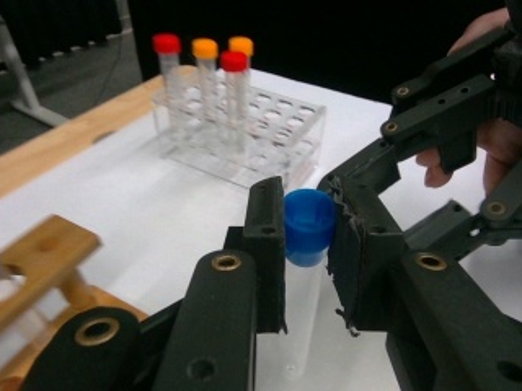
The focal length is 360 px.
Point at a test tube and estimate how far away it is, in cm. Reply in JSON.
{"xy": [165, 39], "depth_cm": 31.0}
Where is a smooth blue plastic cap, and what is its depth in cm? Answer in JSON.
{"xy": [309, 204], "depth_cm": 8.9}
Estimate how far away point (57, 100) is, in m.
1.733
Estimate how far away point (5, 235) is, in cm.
29.7
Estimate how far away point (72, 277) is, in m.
0.199
